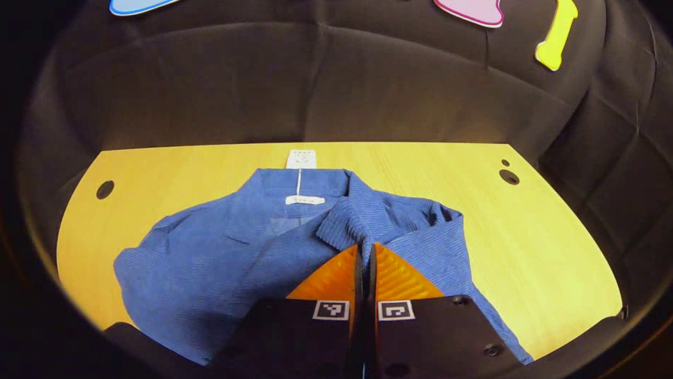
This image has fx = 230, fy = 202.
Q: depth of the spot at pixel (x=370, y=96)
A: 383 mm
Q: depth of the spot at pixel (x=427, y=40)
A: 286 mm
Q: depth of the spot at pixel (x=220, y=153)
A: 429 mm
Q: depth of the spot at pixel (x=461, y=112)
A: 419 mm
